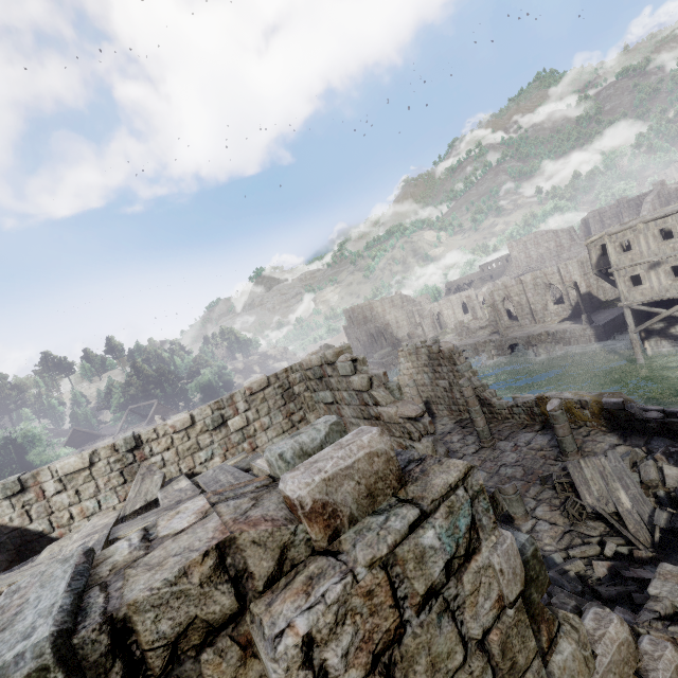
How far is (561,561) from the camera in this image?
26.7 feet

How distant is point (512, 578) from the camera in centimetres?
179

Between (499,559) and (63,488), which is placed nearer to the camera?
(499,559)

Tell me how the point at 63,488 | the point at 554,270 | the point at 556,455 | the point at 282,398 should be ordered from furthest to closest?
the point at 554,270 → the point at 556,455 → the point at 282,398 → the point at 63,488

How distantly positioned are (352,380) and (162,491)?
5.11 meters

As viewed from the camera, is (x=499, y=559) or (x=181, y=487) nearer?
(x=499, y=559)

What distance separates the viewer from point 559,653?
2.40 meters

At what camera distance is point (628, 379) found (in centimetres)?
2461

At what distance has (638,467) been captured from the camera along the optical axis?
34.1 ft

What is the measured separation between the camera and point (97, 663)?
3.88ft

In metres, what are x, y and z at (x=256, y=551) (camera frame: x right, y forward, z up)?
(-0.36, 1.49, -0.93)

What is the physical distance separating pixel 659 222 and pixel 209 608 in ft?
110

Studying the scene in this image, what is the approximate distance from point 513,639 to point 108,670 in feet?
6.15

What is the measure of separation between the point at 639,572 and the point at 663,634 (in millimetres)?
3695

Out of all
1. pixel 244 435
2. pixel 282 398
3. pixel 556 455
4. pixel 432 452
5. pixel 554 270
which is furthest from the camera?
pixel 554 270

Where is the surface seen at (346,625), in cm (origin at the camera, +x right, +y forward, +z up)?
(3, 134, -113)

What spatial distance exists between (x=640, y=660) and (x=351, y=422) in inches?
298

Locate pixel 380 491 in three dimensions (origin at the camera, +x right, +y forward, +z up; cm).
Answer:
(22, 180, -81)

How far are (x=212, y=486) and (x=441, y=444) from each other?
5097 mm

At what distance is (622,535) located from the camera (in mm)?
8797

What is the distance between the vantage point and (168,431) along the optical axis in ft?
32.4

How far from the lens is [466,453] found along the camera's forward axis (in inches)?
621

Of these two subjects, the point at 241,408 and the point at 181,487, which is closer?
the point at 181,487
